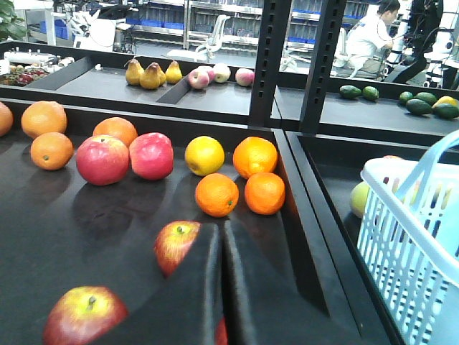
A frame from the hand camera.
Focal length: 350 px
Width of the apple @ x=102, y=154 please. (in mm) About 91 mm.
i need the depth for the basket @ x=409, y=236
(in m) It's about 0.379 m away.
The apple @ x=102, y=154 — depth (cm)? 63.9 cm or so.
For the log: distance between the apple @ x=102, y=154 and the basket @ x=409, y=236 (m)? Approximately 0.494 m.
